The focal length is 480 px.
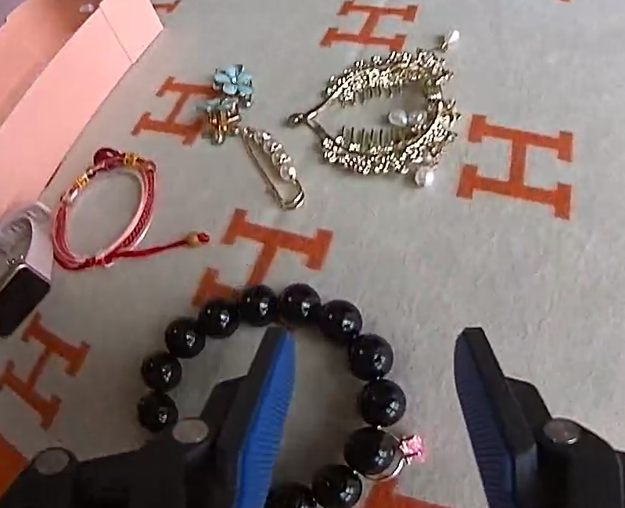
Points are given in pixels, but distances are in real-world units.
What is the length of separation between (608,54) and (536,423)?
20.7 centimetres

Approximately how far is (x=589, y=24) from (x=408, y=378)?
0.21 metres

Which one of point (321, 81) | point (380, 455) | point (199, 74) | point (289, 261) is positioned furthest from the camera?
point (199, 74)

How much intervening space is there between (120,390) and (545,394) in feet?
0.52

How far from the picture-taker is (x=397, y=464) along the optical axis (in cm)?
13.9

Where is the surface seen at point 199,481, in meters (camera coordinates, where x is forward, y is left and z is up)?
(0.075, 0.020, -0.039)

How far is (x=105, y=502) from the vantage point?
0.07 metres

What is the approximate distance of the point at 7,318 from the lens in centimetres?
19.8

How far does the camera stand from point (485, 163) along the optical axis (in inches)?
7.16

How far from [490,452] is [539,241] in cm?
10.5

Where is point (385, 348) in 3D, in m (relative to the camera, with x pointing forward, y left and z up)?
(0.149, -0.023, -0.030)

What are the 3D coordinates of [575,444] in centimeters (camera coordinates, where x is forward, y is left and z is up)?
(6.8, -4.3, -3.4)

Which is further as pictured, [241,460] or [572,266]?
[572,266]

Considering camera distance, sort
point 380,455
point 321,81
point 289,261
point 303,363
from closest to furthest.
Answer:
point 380,455 < point 303,363 < point 289,261 < point 321,81

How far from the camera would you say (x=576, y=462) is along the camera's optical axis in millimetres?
64

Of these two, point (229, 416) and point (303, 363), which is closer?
point (229, 416)

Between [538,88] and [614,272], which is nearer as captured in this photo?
[614,272]

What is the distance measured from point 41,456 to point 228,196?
0.486ft

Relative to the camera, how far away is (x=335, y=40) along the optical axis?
0.24m

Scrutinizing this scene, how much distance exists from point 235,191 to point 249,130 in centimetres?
3.2

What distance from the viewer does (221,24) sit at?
0.894ft

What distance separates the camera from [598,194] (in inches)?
6.40

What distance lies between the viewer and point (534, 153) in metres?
0.18
